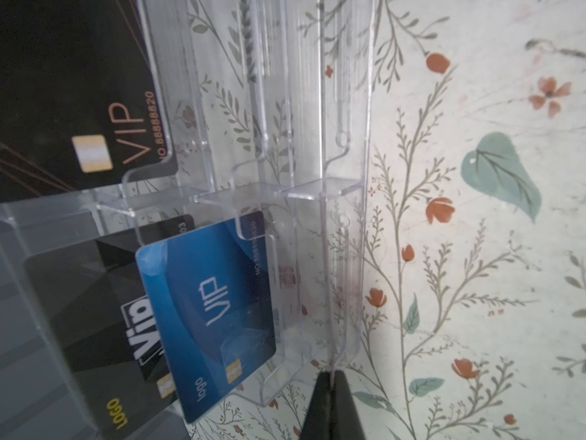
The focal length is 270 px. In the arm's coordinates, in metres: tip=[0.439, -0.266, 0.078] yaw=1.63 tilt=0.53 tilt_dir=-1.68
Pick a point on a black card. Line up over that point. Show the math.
Black card: at (102, 325)
Where the gripper would land: (385, 294)
Error right in the image ≈ -0.077 m
Error up in the image ≈ 0.016 m (as if seen from straight overhead; perspective puts the point's pixel below the landing spot)
Image right, in the arm's axes = (cos(yaw), sin(yaw)) = (cos(1.63), sin(1.63)) = (-0.059, 0.998)
Image up, in the arm's axes = (-sin(yaw), cos(yaw)) = (-0.998, -0.059)
Move = error right * image right + error up * image up = -0.077 * (-0.059, 0.998) + 0.016 * (-0.998, -0.059) = (-0.011, -0.078) m
New position = tip + move = (0.439, -0.266) + (-0.011, -0.078) = (0.428, -0.344) m
Distance to move = sqrt((-0.011)^2 + (-0.078)^2) = 0.079 m
Already lined up (within 0.02 m)? 0.079 >= 0.02, so no
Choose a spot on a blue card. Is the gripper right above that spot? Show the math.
Blue card: at (211, 308)
Where the gripper would land: (385, 294)
Error right in the image ≈ -0.056 m
Error up in the image ≈ 0.010 m (as if seen from straight overhead; perspective puts the point's pixel below the landing spot)
Image right, in the arm's axes = (cos(yaw), sin(yaw)) = (cos(1.63), sin(1.63)) = (-0.059, 0.998)
Image up, in the arm's axes = (-sin(yaw), cos(yaw)) = (-0.998, -0.059)
Move = error right * image right + error up * image up = -0.056 * (-0.059, 0.998) + 0.010 * (-0.998, -0.059) = (-0.007, -0.056) m
New position = tip + move = (0.439, -0.266) + (-0.007, -0.056) = (0.432, -0.322) m
Distance to move = sqrt((-0.007)^2 + (-0.056)^2) = 0.056 m
Lined up (within 0.02 m)? 0.056 >= 0.02, so no
